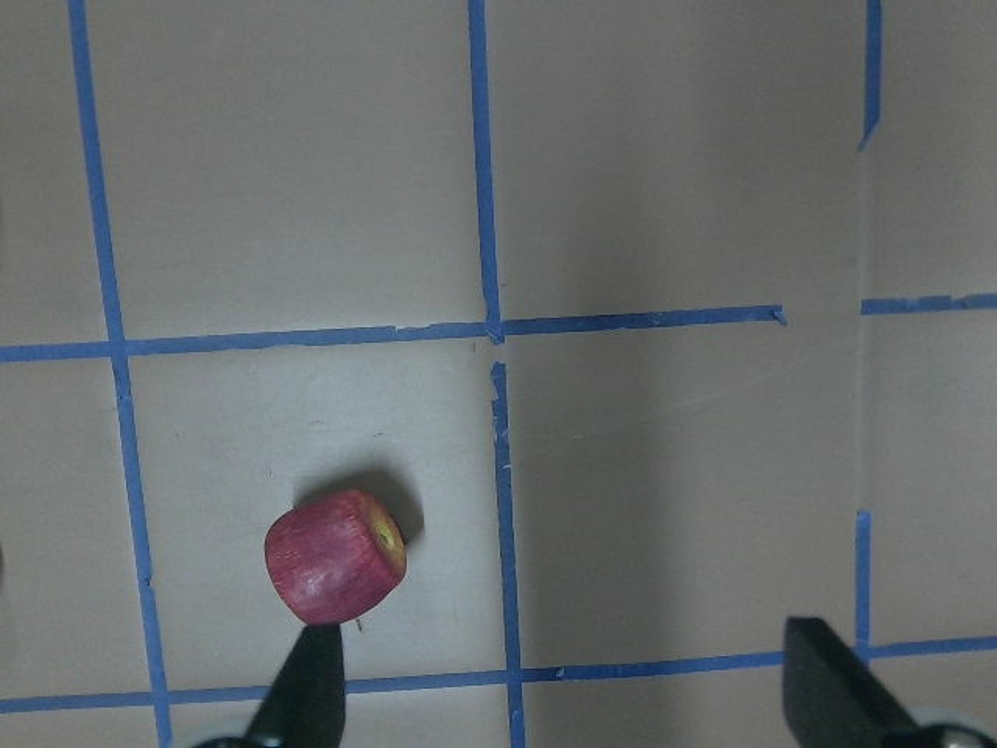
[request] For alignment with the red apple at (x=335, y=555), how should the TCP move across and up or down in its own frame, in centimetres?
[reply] 11.1 centimeters left, 7.5 centimeters down.
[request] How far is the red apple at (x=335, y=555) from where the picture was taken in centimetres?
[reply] 42.3 centimeters.
